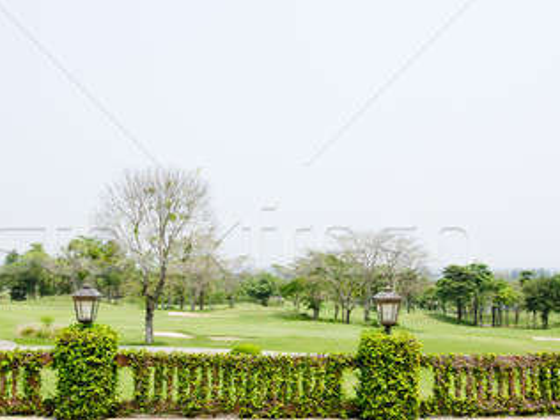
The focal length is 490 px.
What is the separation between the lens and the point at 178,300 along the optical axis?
5809 cm

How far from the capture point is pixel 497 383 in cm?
789

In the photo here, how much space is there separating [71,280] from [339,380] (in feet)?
161

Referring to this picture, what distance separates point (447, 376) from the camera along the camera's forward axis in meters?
7.70

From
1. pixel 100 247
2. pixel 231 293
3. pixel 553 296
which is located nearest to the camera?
pixel 100 247

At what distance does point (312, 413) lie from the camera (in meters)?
7.33

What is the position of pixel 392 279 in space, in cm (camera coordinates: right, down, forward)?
(909, 581, 4097)

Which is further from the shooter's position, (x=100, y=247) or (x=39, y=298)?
(x=39, y=298)

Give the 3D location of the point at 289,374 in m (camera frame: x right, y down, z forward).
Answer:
(0.13, 2.56, 7.43)

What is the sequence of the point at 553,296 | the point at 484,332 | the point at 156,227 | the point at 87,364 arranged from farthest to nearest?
the point at 553,296
the point at 484,332
the point at 156,227
the point at 87,364

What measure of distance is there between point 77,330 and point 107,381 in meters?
0.89

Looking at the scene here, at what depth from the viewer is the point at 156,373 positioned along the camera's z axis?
7.23m

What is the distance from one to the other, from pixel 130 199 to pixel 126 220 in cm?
97

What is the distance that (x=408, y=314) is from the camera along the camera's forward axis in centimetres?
5248

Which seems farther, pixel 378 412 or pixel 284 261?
pixel 284 261

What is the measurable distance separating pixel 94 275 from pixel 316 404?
45409 millimetres

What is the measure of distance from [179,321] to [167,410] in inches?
1008

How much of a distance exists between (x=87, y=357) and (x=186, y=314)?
32.7 metres

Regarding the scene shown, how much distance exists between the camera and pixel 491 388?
8034 millimetres

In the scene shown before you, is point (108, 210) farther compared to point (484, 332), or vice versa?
point (484, 332)

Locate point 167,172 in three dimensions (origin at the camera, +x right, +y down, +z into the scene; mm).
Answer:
(-5115, -1631, 21617)

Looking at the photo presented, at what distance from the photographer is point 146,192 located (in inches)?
840

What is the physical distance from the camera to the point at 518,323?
52.3m
